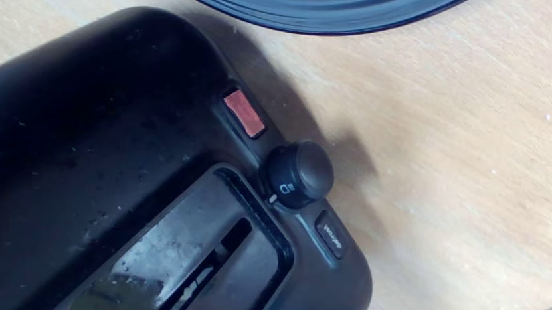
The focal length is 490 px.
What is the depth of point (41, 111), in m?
0.20
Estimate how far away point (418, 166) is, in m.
0.31
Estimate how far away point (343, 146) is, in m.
0.33
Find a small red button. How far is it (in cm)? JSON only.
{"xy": [236, 102], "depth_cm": 27.3}
